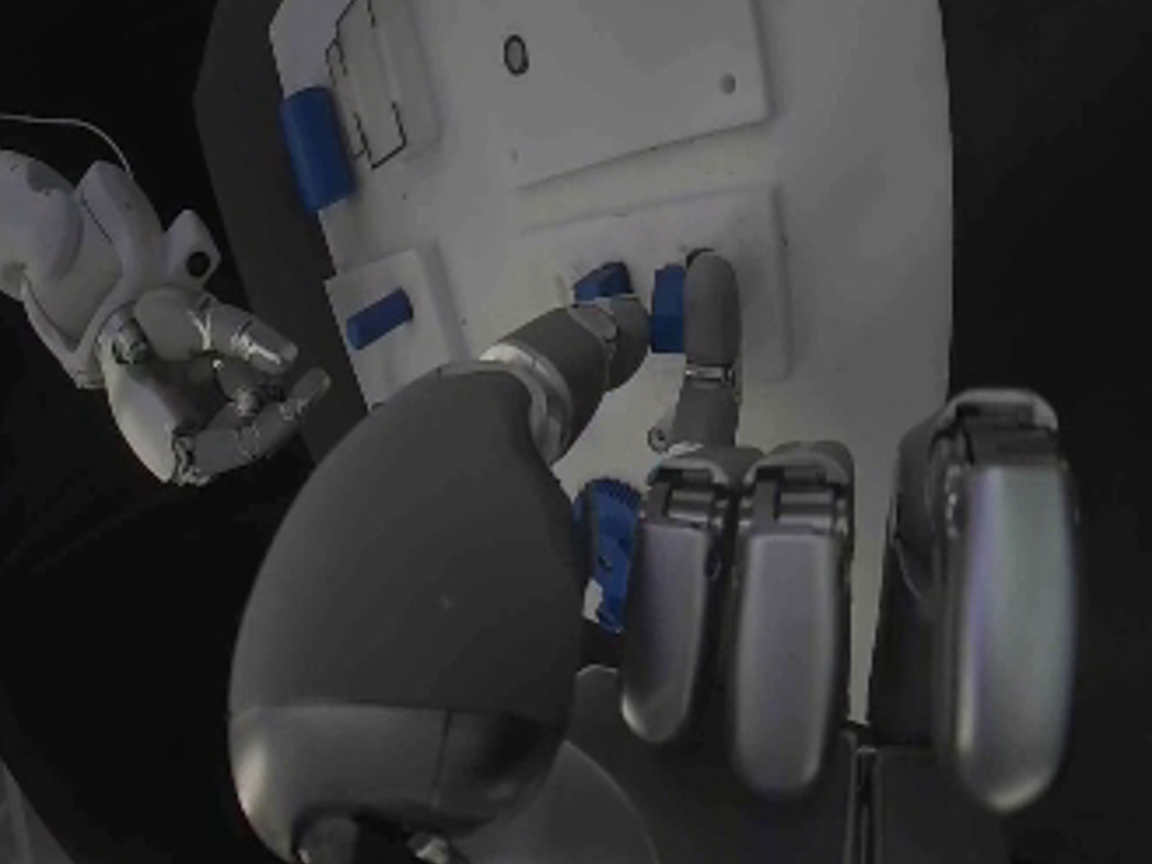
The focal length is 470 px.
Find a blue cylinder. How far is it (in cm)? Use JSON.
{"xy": [316, 145], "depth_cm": 23.8}
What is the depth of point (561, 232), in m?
0.178
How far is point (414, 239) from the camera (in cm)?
25.2
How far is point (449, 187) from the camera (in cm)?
21.8
